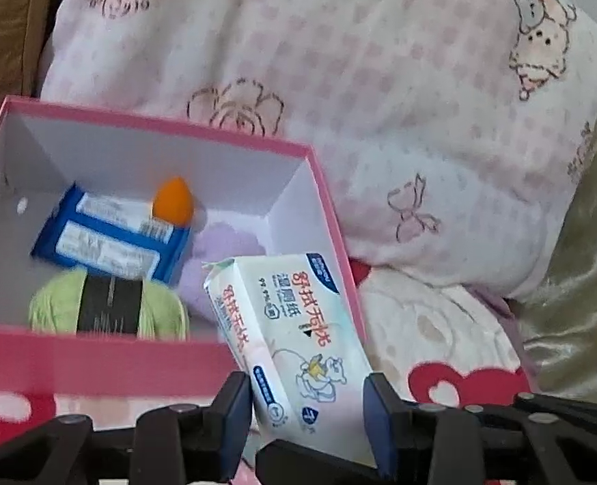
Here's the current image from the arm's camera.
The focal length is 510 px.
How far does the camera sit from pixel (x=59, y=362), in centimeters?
roughly 29.4 cm
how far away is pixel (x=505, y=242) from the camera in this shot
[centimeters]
roughly 57.3 cm
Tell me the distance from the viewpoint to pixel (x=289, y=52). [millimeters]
roughly 447 mm
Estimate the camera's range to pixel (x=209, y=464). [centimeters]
roughly 10.2 cm
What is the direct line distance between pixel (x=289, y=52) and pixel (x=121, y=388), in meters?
roughly 0.322 m
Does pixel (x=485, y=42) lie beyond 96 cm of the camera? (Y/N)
N
